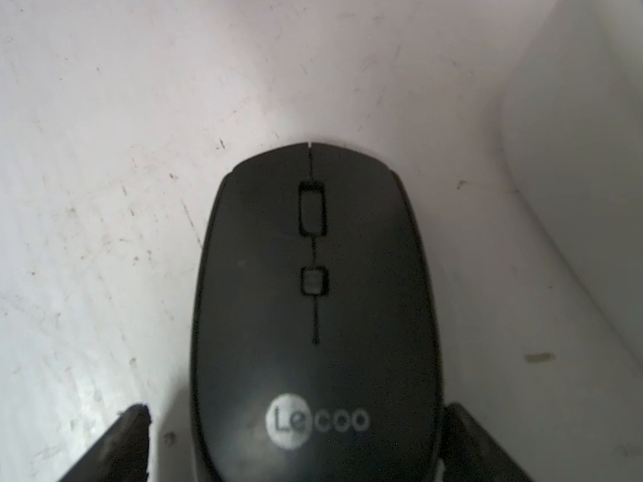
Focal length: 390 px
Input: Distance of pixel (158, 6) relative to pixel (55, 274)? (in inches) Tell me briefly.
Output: Straight-line distance, pixel (55, 274) to pixel (158, 6): 3.8 inches.
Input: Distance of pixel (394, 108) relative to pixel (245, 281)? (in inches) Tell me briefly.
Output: Straight-line distance, pixel (245, 281) to pixel (394, 108): 3.1 inches.
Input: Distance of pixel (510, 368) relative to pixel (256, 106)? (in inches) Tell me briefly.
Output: Straight-line distance, pixel (256, 106) to pixel (510, 368): 4.2 inches.
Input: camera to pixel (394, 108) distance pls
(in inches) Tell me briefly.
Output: From the lens, pixel (394, 108) is about 5.2 inches away.
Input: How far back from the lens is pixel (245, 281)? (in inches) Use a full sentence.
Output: Relative to the camera, pixel (245, 281) sits at a depth of 3.6 inches.
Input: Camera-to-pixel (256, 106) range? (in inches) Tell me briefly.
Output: The image puts pixel (256, 106) at a depth of 5.1 inches.
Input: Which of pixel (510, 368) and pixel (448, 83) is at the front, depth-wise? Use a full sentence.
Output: Of pixel (510, 368) and pixel (448, 83), the camera is closer to pixel (510, 368).
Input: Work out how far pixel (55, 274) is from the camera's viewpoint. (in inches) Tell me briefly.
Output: Pixel (55, 274) has a depth from the camera of 4.4 inches.
